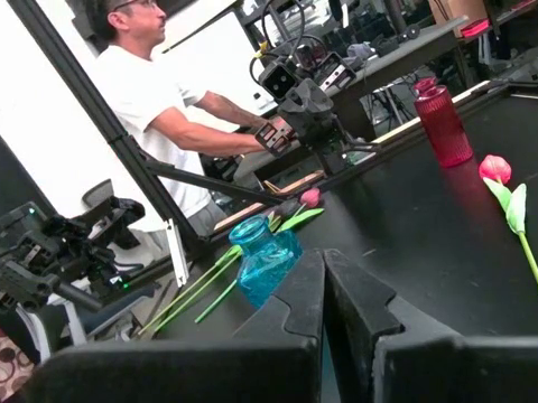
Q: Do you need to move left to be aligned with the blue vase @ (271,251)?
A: yes
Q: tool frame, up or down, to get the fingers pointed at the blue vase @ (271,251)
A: You'd move down.
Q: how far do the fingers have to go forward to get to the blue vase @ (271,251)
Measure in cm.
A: 24.4 cm ahead.
